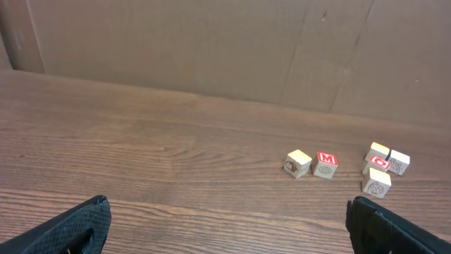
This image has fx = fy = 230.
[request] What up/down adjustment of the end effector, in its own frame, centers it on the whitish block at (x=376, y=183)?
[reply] Down: 0.160 m.
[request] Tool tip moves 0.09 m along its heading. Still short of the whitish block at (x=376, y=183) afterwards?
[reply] Yes.
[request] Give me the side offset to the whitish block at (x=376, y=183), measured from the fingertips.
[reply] Right: 0.233 m.
